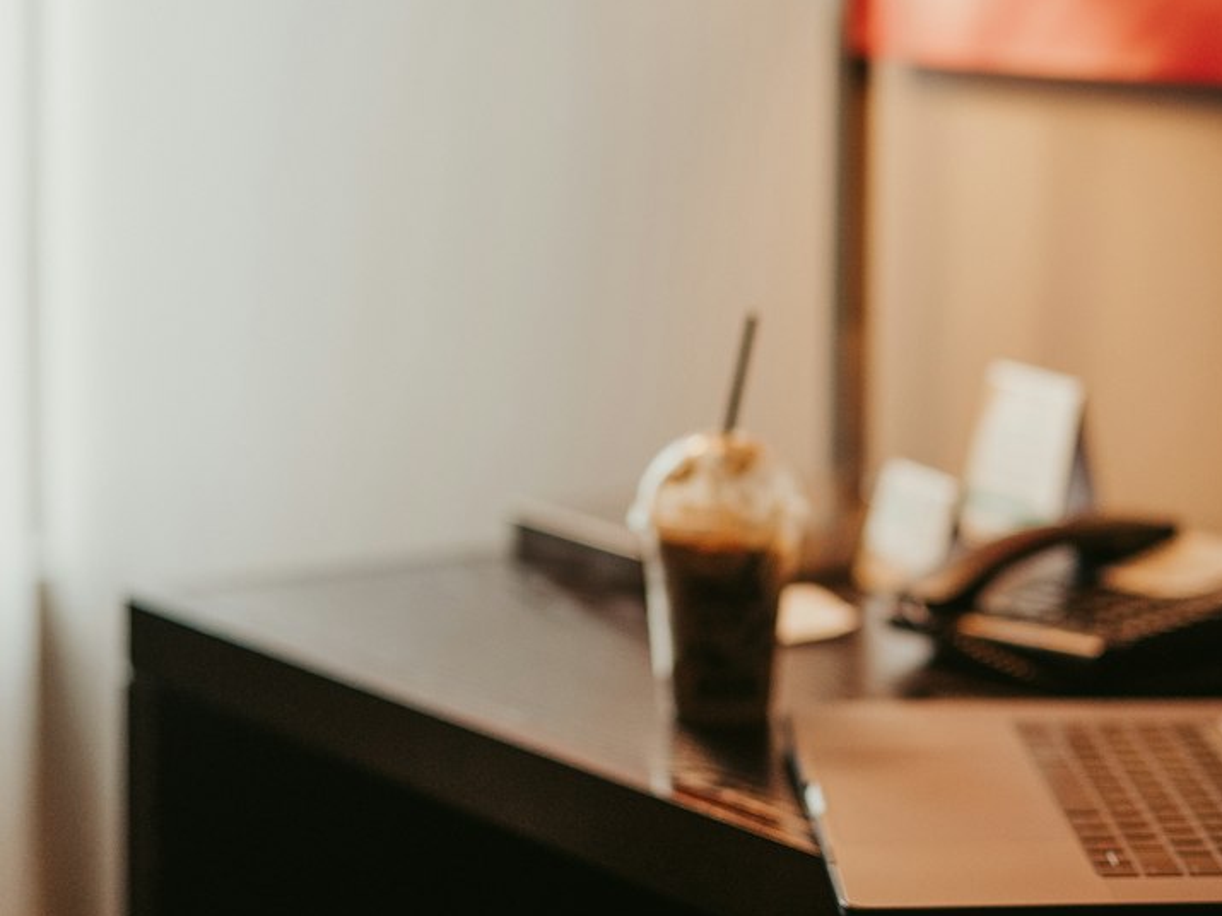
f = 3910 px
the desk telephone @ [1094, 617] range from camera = 1.80 meters.
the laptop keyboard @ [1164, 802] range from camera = 1.59 meters.
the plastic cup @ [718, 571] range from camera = 1.70 meters.
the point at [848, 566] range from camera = 1.98 meters.
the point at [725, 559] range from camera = 1.70 meters.
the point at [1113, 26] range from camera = 1.99 meters.
